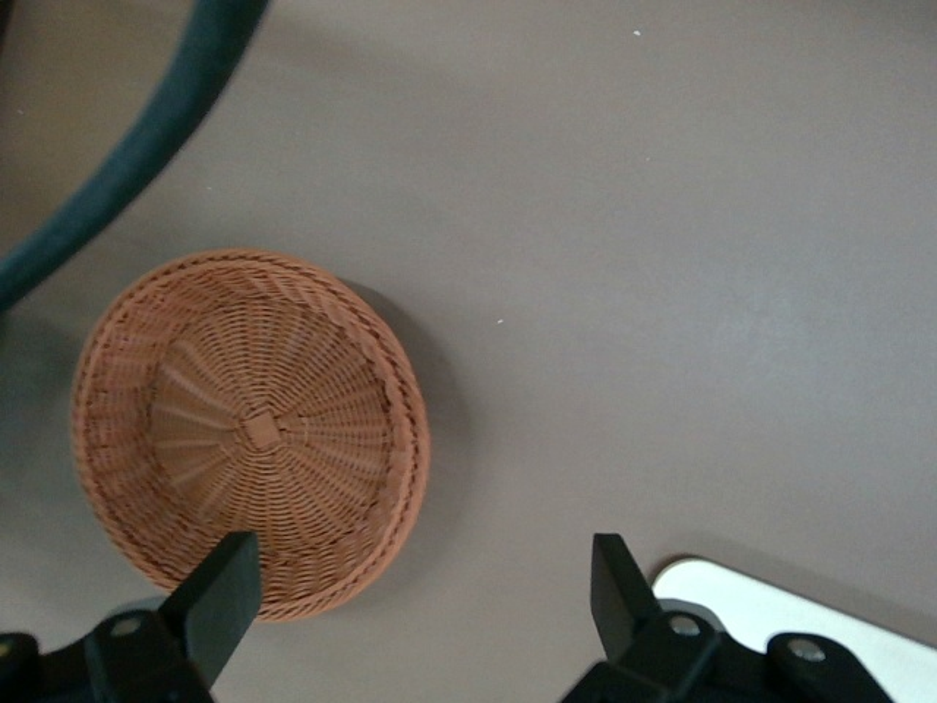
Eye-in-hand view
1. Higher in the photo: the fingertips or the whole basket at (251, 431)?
the whole basket at (251, 431)
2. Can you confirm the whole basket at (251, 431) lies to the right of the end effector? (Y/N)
N
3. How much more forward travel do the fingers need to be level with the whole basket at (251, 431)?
12.0 inches
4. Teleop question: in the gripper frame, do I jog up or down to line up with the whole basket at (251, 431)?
down
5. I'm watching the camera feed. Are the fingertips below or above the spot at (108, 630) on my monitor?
above
